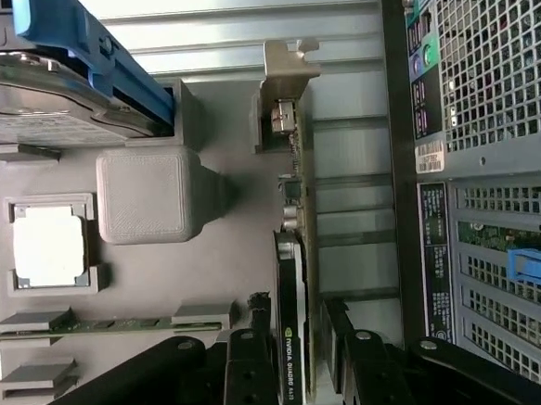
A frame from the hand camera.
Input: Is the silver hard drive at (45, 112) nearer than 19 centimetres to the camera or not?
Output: yes
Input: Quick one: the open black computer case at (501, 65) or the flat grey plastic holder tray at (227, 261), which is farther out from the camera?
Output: flat grey plastic holder tray
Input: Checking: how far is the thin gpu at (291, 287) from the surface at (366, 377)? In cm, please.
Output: 8.9
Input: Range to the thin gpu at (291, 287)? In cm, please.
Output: 17.1
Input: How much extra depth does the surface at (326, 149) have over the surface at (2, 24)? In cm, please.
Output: 15.5
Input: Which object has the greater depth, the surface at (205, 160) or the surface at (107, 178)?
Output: surface at (205, 160)
